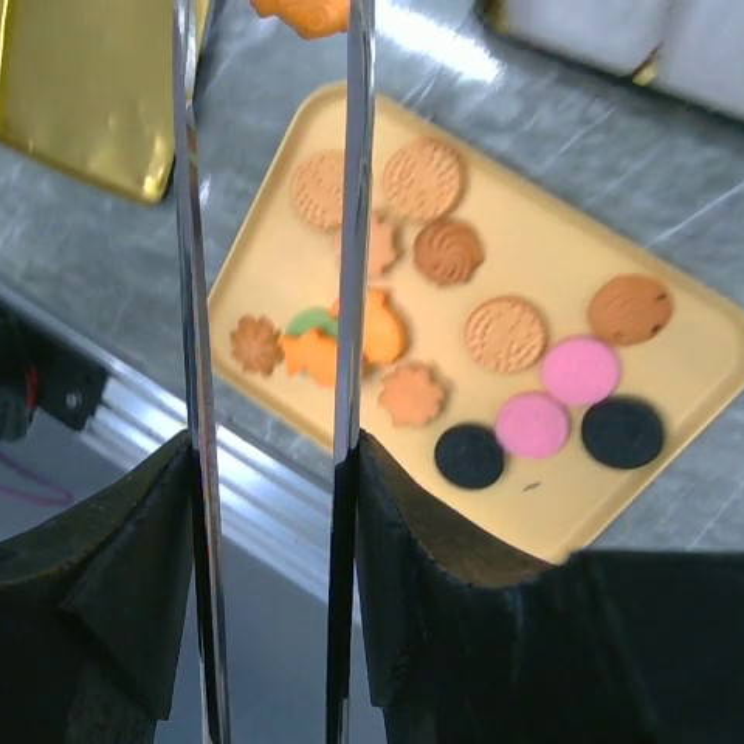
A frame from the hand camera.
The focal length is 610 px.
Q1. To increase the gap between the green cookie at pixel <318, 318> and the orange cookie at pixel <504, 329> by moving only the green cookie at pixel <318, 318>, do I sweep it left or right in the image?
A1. left

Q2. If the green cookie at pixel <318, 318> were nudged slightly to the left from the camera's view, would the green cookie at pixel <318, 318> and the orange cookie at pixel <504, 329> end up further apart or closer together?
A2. further apart

